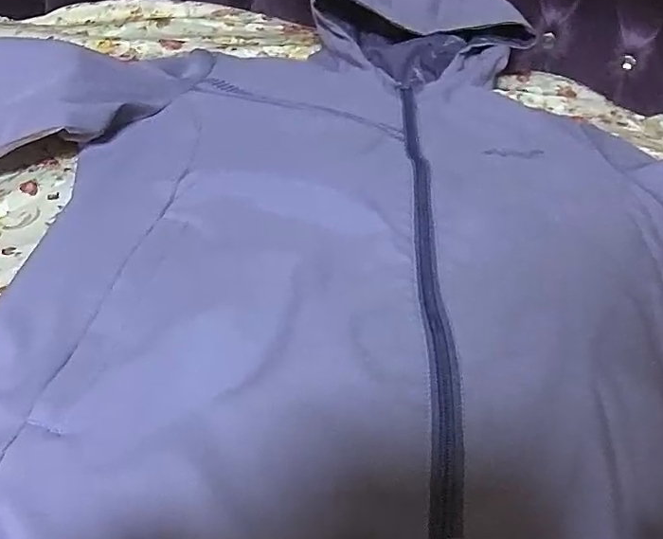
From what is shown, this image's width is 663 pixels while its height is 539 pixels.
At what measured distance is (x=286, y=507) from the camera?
234 mm

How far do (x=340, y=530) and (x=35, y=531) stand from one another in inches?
4.25

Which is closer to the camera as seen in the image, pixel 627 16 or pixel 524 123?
pixel 524 123

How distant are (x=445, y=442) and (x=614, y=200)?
0.261 metres

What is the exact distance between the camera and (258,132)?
17.45 inches

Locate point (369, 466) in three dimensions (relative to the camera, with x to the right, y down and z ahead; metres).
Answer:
(0.015, 0.071, 0.249)

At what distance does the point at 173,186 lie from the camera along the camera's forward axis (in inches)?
15.08

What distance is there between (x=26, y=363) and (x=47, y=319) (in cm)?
2.7

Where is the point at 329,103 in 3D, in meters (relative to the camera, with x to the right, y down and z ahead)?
(0.001, -0.126, 0.522)

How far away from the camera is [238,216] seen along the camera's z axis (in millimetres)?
363

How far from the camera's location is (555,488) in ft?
0.819

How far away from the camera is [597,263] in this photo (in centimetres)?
37.2

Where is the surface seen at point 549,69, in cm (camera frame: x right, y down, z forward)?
(25.4, -23.3, 75.8)

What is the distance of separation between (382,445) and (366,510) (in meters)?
0.029

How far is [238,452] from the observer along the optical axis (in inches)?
9.81

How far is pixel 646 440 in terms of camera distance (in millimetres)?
274

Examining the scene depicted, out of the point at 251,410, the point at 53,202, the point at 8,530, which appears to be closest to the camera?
the point at 8,530

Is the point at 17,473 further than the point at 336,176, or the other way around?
the point at 336,176

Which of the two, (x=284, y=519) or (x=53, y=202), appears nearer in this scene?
(x=284, y=519)

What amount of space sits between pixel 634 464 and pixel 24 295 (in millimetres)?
282

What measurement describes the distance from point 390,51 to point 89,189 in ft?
1.261

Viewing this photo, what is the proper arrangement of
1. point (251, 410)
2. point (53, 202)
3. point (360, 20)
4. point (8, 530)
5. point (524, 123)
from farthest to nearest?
1. point (360, 20)
2. point (524, 123)
3. point (53, 202)
4. point (251, 410)
5. point (8, 530)

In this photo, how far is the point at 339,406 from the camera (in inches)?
10.59
